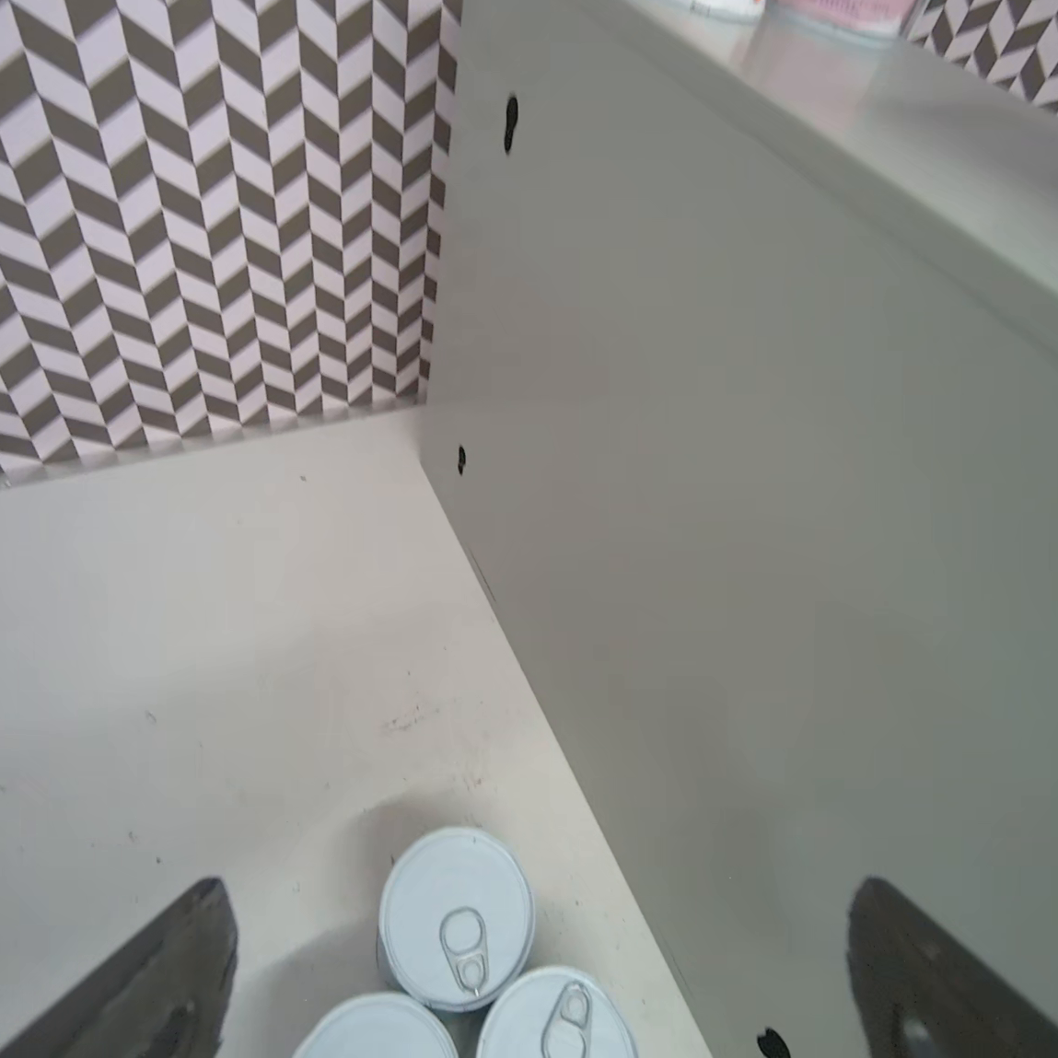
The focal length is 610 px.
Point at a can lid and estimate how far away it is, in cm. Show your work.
Location: (458, 902)
Endpoints: (378, 919), (533, 919)
Size in the image = 533 - 378 = 155 px
True size ≈ 7.4 cm
Depth = focal length * true size / size in the image = 610 * 7.4 / 155 = 29.1 cm
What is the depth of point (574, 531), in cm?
34.8
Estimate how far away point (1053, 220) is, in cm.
17.5
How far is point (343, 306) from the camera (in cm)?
53.5
